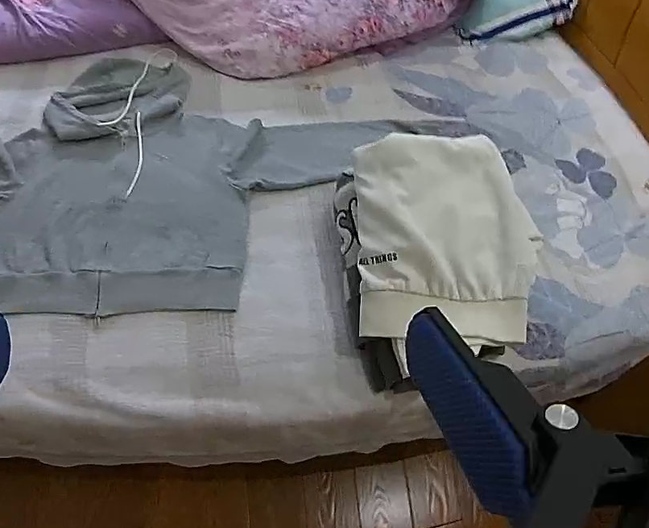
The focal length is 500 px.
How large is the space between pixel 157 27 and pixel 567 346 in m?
1.150

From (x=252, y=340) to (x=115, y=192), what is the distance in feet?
1.258

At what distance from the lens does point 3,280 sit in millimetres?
707

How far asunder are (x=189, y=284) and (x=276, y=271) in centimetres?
14.0

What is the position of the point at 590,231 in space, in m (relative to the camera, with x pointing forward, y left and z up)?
(0.908, -0.551, 0.038)

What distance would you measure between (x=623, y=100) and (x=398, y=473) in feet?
3.621

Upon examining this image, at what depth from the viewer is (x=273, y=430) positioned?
70.6 cm

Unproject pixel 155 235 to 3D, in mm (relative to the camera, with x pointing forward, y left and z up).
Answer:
(800, 284, 44)

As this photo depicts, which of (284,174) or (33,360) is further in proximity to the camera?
(284,174)

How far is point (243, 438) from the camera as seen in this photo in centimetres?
71.9

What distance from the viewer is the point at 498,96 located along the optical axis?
1126 mm

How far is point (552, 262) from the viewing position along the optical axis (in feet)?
2.829

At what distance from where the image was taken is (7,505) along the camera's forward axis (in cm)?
87.9

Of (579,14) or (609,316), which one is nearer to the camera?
(609,316)

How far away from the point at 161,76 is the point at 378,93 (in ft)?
1.661

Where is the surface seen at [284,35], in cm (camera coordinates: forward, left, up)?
(105.7, 7.8, 52.6)

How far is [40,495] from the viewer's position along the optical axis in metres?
0.923

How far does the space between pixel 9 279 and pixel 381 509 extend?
3.067 ft

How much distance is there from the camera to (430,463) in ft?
3.693

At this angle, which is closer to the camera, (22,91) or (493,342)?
(493,342)

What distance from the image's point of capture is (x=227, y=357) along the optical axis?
70.6 cm
